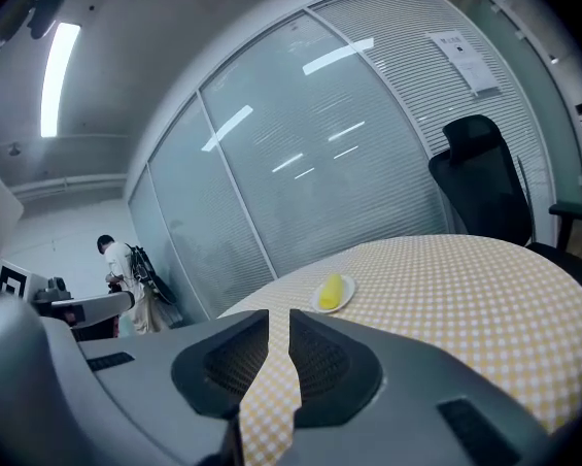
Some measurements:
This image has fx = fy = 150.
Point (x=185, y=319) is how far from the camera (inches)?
66.9 in
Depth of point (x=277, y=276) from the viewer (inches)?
40.6 in
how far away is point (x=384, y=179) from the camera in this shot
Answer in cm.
70.3 cm
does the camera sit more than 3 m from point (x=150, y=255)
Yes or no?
no
